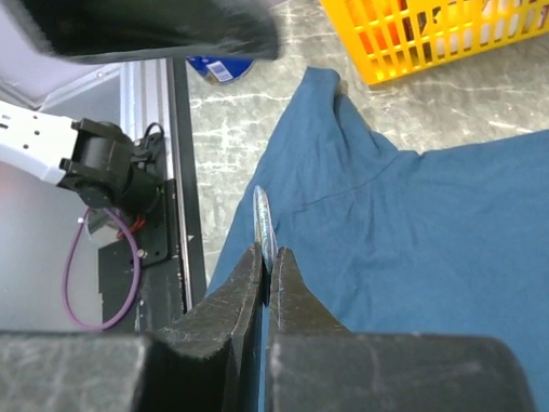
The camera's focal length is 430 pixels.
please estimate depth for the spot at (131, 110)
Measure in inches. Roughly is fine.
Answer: 27 in
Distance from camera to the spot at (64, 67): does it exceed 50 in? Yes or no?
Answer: no
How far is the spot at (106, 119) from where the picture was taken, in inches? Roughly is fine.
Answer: 28 in
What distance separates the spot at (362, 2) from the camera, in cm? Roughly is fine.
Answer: 39 cm
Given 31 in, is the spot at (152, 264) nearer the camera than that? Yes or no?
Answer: yes
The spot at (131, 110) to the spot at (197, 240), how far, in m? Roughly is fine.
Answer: 0.27 m
